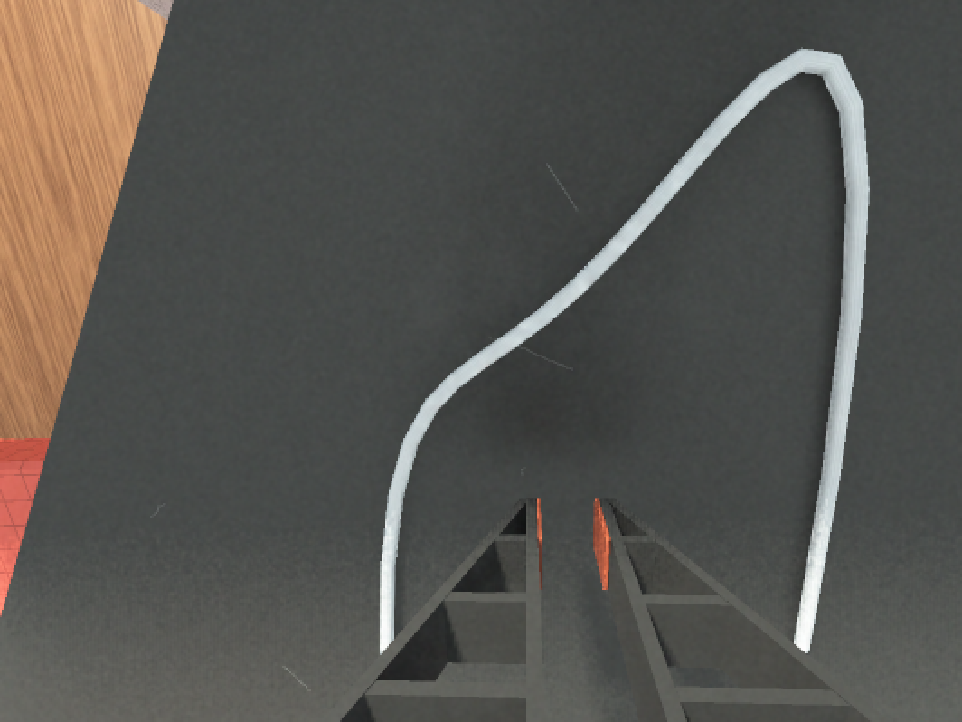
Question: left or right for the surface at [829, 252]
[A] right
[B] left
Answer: [A]

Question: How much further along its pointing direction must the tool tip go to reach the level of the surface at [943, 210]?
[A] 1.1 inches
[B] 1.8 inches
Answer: [A]

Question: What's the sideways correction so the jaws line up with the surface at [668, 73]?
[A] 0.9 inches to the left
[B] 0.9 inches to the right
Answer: [B]

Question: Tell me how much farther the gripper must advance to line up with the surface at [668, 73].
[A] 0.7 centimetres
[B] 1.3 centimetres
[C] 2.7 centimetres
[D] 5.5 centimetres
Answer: [C]

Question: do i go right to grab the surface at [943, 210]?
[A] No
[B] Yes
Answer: [B]

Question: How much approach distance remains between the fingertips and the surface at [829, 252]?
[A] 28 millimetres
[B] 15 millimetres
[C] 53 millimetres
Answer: [A]

